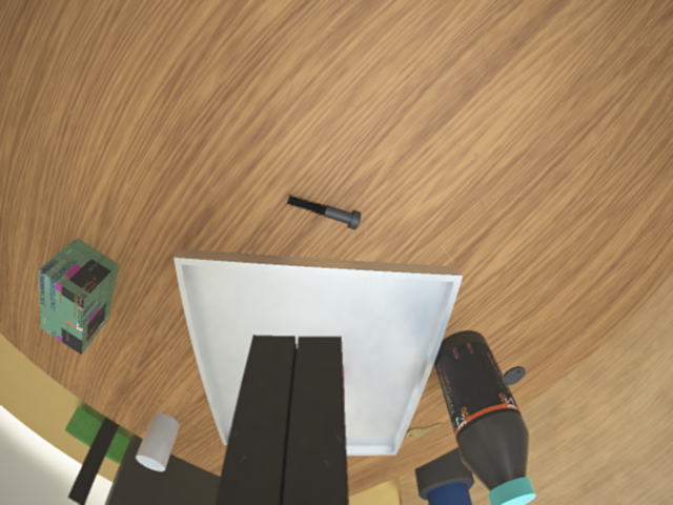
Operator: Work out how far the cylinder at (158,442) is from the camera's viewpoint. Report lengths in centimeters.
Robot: 30.0 cm
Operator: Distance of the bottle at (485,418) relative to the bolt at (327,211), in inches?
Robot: 6.9 in
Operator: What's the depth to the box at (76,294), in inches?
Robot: 7.4 in
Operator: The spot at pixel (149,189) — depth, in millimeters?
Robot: 210 mm
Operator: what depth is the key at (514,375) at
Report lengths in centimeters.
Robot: 29.9 cm
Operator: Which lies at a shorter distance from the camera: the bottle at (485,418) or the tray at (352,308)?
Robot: The bottle
